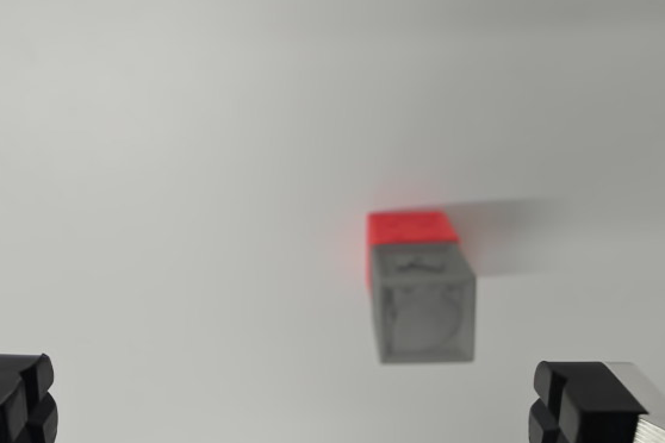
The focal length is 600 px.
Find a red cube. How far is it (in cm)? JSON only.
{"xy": [410, 228], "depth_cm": 40.8}
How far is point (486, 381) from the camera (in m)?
0.471
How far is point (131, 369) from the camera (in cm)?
47.5
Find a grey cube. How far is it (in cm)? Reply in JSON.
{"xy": [424, 310], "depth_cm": 33.9}
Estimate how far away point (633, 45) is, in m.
0.390
